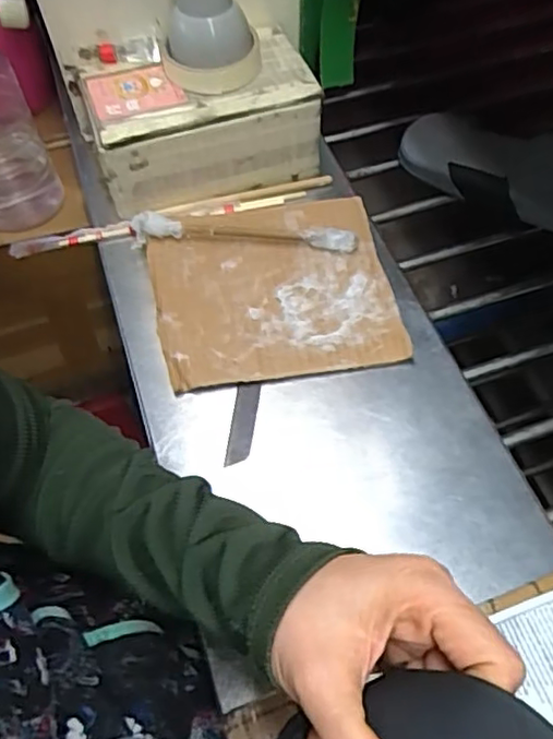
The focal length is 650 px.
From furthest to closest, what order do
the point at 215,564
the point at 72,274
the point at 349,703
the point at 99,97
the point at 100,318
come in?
the point at 100,318 → the point at 72,274 → the point at 99,97 → the point at 215,564 → the point at 349,703

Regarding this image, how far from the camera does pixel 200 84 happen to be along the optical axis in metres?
0.532

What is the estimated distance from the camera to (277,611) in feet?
0.809

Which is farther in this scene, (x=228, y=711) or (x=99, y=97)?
(x=99, y=97)

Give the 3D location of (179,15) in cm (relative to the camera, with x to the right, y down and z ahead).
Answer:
(-7.8, -28.4, 51.1)

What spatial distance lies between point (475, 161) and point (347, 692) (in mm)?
545

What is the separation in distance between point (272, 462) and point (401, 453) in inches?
3.60

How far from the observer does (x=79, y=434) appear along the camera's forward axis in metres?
0.381

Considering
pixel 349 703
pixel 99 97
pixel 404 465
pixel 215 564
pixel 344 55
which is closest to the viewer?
pixel 349 703

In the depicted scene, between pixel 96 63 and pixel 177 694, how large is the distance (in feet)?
1.630

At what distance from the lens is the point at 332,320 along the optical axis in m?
0.513

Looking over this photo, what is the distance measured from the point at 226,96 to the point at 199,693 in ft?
1.456

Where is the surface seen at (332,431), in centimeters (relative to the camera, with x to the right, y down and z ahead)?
(4.0, 4.4, 47.3)

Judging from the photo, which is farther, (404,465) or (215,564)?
(404,465)

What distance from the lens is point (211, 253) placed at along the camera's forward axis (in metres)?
0.553

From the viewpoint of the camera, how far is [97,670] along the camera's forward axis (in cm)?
39.4

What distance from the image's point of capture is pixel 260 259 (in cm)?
54.9

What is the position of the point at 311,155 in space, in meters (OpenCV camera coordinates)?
(0.032, -0.196, 0.588)

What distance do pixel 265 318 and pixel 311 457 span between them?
0.121m

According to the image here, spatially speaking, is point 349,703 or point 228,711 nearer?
point 349,703

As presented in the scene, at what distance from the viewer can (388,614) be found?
9.24 inches

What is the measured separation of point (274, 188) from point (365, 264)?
0.122 metres

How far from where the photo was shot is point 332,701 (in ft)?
0.725
